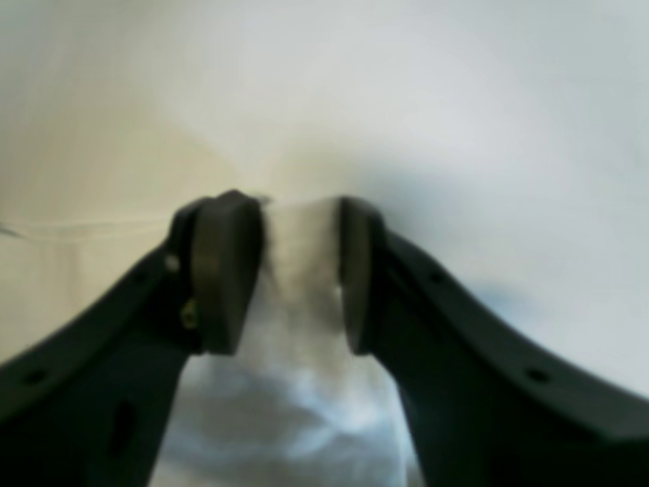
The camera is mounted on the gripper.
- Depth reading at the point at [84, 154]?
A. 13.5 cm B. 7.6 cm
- A
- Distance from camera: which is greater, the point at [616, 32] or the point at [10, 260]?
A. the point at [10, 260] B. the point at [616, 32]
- A
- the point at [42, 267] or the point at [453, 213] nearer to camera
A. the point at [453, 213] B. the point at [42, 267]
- A
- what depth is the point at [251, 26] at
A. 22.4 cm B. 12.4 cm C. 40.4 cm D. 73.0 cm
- B
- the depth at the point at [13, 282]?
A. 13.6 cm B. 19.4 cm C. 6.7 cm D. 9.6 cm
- A
